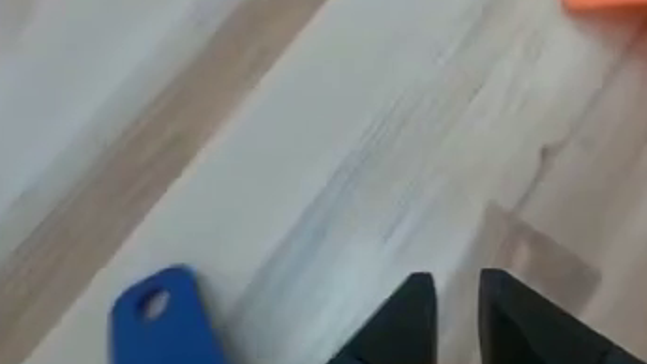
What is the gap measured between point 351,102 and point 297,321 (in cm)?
7.5

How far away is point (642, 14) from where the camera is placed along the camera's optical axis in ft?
0.637

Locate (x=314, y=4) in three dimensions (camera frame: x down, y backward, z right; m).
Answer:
(-0.064, -0.223, -0.003)

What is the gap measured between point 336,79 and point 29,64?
11.8 centimetres

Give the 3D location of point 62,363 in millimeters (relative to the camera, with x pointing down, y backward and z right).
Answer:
(57, -199, -81)

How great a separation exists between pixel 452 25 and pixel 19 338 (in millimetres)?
176

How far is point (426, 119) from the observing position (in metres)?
0.199

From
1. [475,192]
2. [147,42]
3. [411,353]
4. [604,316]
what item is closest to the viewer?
[411,353]

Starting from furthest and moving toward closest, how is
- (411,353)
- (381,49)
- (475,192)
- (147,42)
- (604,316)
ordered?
(147,42) → (381,49) → (475,192) → (604,316) → (411,353)

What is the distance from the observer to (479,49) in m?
0.203

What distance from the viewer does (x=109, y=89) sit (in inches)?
9.05

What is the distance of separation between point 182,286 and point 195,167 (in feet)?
0.137

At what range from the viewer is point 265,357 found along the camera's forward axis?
18.5cm

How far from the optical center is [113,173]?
0.218 meters

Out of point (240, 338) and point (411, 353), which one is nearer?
point (411, 353)

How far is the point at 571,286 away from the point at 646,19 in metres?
0.095

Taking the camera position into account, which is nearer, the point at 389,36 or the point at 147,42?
the point at 389,36

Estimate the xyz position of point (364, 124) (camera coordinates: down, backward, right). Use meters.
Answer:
(-0.019, -0.203, 0.014)

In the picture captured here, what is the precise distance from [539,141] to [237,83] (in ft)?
0.347

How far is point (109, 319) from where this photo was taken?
0.193 meters

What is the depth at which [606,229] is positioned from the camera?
0.174 m

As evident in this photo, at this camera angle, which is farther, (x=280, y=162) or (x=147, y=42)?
(x=147, y=42)

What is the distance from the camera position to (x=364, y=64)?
211 millimetres
